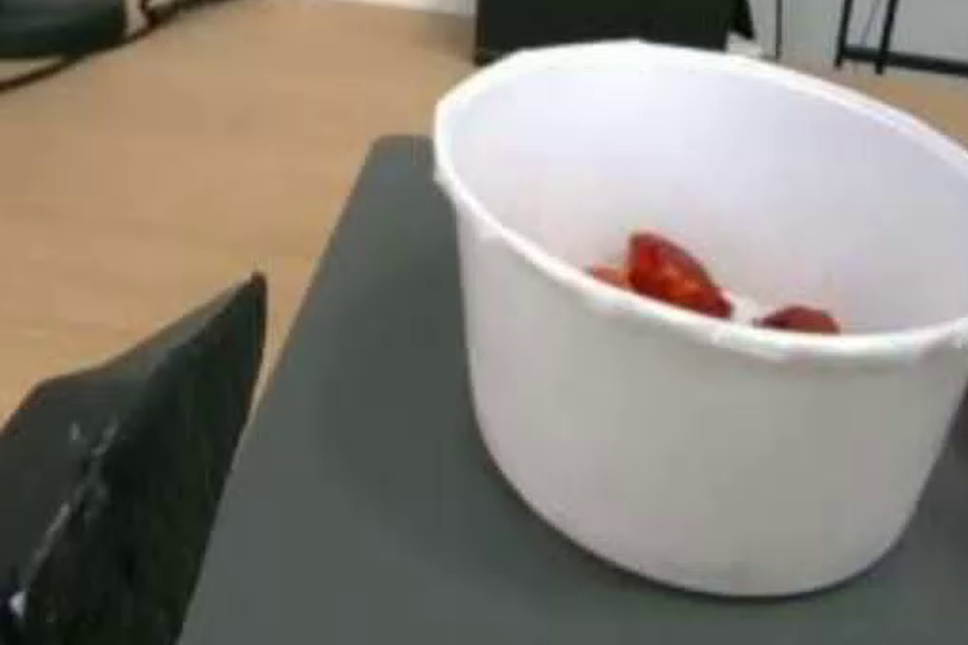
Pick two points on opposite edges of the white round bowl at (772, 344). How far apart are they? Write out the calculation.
True size ≈ 17.5 cm
Edge pixels: (450, 201), (949, 423)
Size in the image = √((949 - 450)² + (423 - 201)²) = 546 px
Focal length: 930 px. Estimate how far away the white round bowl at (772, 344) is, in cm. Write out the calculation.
Depth = focal length · true size / size in the image = 930 · 17.5 / 546 = 29.8 cm
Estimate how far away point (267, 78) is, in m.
0.67
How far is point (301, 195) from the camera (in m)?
0.54
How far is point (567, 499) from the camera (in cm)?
32.4
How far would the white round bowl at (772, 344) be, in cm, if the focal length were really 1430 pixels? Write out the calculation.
Depth = focal length · true size / size in the image = 1430 · 17.5 / 546 = 45.8 cm
